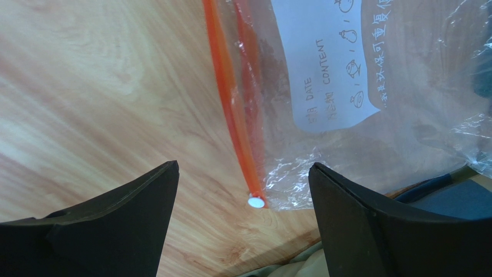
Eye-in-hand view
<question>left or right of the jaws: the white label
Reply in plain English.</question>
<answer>Relative to the end effector, the white label falls on the right.</answer>
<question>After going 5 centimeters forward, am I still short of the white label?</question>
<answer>yes</answer>
